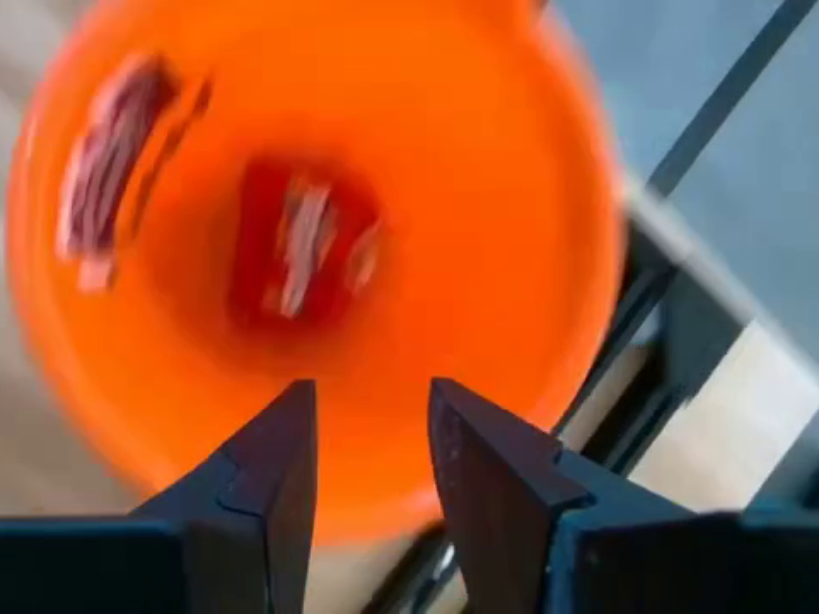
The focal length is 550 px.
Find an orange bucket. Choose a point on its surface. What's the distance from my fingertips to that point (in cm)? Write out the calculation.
Where the fingertips would meet: pixel (382, 401), depth ≈ 10.9 cm
Orange bucket: pixel (505, 205), depth ≈ 19.4 cm
Forward = object depth - fingertip depth = 19.4 - 10.9 = 8.5 cm
Right of the fingertips ≈ 5.2 cm
Down from the fingertips ≈ -5.4 cm
Straight-line distance = √(forward² + right² + down²) = √(8.5² + 5.2² + (-5.4)²) = 11.3 cm
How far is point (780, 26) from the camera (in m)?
1.334
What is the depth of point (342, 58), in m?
0.184
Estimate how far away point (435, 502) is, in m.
0.161
